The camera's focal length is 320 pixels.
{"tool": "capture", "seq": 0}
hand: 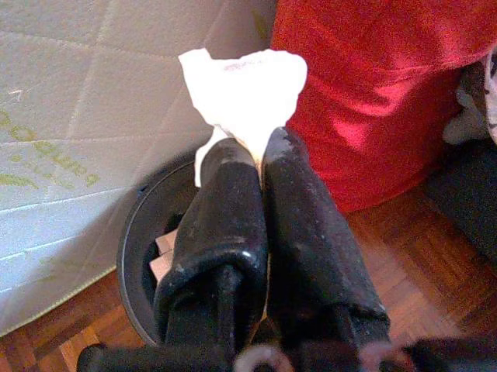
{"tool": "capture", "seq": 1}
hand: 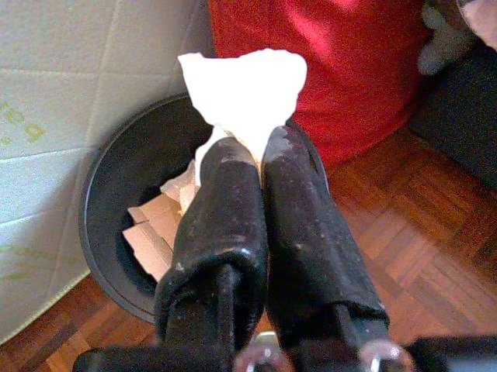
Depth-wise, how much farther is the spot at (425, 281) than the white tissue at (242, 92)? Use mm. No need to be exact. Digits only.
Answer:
466
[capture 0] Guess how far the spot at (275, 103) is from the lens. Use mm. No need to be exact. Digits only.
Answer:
91
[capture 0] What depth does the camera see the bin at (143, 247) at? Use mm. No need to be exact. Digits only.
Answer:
453
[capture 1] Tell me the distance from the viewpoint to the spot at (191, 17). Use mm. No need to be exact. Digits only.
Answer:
369
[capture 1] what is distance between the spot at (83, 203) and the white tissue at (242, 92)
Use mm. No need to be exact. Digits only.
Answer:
329
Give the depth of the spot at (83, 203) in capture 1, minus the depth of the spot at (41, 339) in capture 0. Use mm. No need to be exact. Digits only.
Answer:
-274
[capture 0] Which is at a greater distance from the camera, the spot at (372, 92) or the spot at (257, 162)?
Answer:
spot at (372, 92)
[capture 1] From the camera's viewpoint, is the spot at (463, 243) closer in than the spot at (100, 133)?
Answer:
nope
